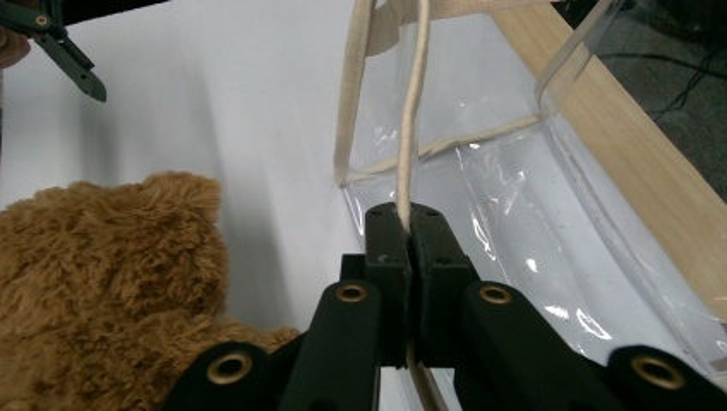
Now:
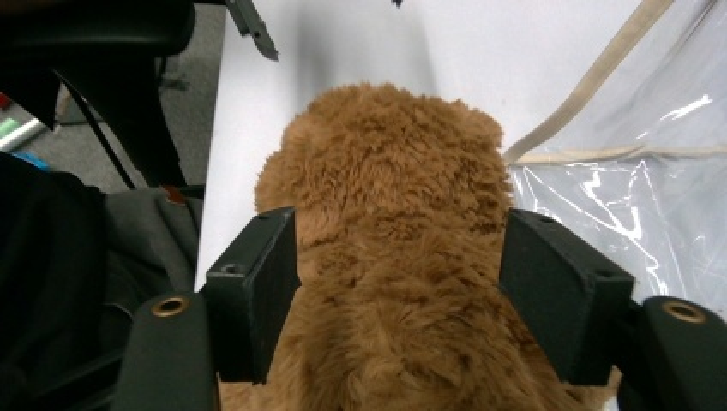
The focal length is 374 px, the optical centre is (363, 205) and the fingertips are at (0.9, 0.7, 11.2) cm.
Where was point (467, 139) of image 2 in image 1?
[143, 225]
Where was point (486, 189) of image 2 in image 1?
[156, 270]
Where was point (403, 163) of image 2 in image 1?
[42, 281]
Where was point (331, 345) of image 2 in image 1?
out of view
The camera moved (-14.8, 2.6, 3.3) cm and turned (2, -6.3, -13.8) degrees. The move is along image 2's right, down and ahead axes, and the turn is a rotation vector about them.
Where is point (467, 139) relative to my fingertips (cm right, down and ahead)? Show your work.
Same point in image 1: (143, 225)
Lens distortion: small
Corrected for the turn = (143, 225) rotated by (-2, 6.3, 13.8) degrees = (195, 191)
Disparity in x = 195 − 467 = -272 px
Pixels from centre = 195 − 363 = -168 px
Depth = (focal length × move right − pixels from centre × move ahead) / disparity = (374 × (-14.8) − (-168) × 3.3) / (-272) = (-5535.2 − (-554.4)) / (-272) = -4980.8 / (-272) = 18.3 cm
Right of the camera = (x − centre x) × depth / focal length = (467 − 363) × 18.3 / 374 = 5.1 cm
Down from the camera = (y − centre y) × depth / focal length = (139 − 205) × 18.3 / 374 = -3.2 cm
Offset = (right, down, depth) − fingertips = (5.1, -3.2, 18.3) − (0.9, 0.7, 11.2) = (4.2, -3.9, 7.1) cm
Is that point where the fingertips would close? no
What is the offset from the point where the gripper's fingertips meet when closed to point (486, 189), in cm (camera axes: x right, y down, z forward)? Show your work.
Same point in image 1: (156, 270)
Lens distortion: small
Corrected for the turn = (156, 270) rotated by (-2, 6.3, 13.8) degrees = (195, 235)
Disparity in x = 195 − 486 = -291 px
Pixels from centre = 195 − 363 = -168 px
Depth = (focal length × move right − pixels from centre × move ahead) / disparity = (374 × (-14.8) − (-168) × 3.3) / (-291) = (-5535.2 − (-554.4)) / (-291) = -4980.8 / (-291) = 17.1 cm
Right of the camera = (x − centre x) × depth / focal length = (486 − 363) × 17.1 / 374 = 5.6 cm
Down from the camera = (y − centre y) × depth / focal length = (189 − 205) × 17.1 / 374 = -0.7 cm
Offset = (right, down, depth) − fingertips = (5.6, -0.7, 17.1) − (0.9, 0.7, 11.2) = (4.7, -1.4, 5.9) cm
Is that point where the fingertips would close? no
